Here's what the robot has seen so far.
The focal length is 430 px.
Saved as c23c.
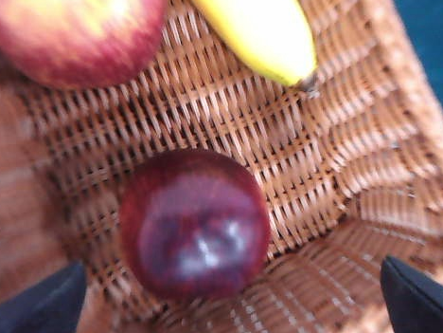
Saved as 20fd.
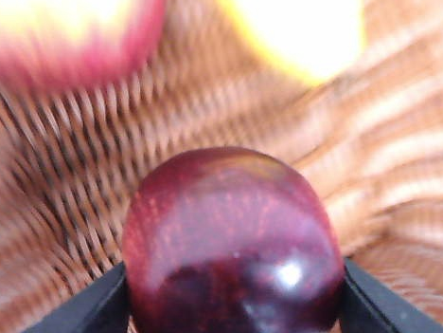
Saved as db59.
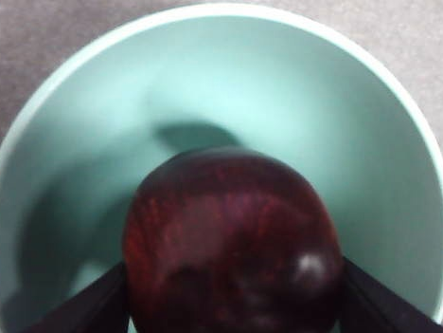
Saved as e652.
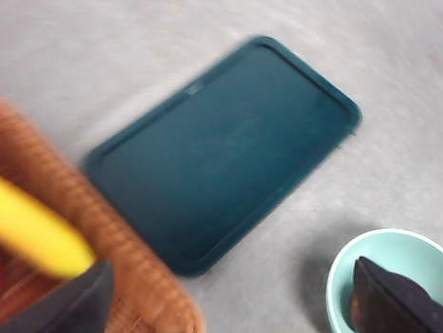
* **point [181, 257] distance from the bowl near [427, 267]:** 8.4 inches.
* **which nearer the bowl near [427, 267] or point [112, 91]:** The bowl near [427, 267].
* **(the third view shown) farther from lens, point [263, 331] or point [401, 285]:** Point [401, 285].
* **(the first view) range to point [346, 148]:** 8.3 inches.
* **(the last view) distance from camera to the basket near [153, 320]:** 13.4 inches.
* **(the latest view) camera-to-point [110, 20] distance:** 20.2 inches.
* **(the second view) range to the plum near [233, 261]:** 4.0 inches.
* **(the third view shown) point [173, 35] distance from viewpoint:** 4.5 inches.
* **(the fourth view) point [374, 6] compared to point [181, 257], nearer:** Point [181, 257].
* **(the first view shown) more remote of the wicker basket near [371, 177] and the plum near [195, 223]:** The wicker basket.
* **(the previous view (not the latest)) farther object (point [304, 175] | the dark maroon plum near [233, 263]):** Point [304, 175].
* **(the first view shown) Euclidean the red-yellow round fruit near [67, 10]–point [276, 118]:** 4.5 inches.
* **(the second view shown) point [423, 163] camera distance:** 6.6 inches.
